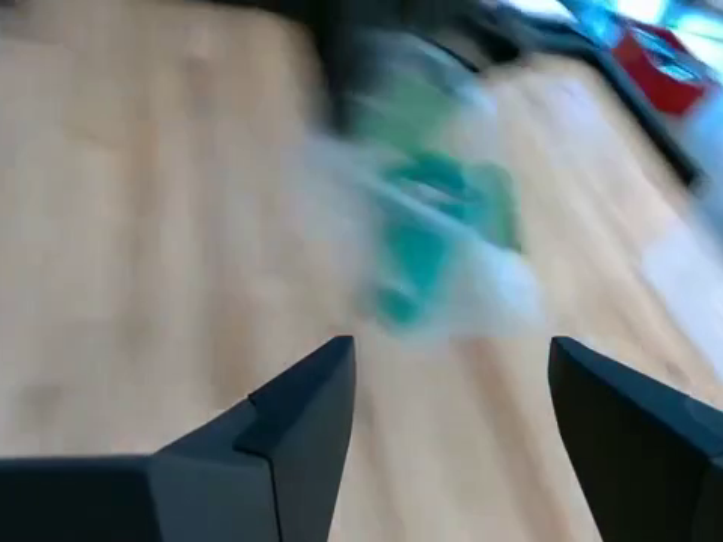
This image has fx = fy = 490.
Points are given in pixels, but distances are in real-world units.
<question>Could you work out the distance between the point at (317, 450) and the point at (247, 119)?</question>
<answer>41.3 cm</answer>
<question>Not the pixel distance, the real one: how far is the point at (392, 307) from the point at (698, 26)?</question>
<answer>412.2 cm</answer>
<question>What's the depth of the point at (317, 450) in this frame?</question>
<answer>7.8 cm</answer>
<question>distance camera the point at (698, 26)</question>
<answer>322.7 cm</answer>
<question>Which of the point at (247, 119) and the point at (392, 307) is at the front, depth-wise?</question>
<answer>the point at (392, 307)</answer>
<question>What's the z-distance of the point at (133, 193) from the camera?</question>
<answer>37.0 cm</answer>
<question>Does the point at (535, 319) fall at a range of less than 70 cm from the camera? (Y/N)</question>
<answer>Y</answer>
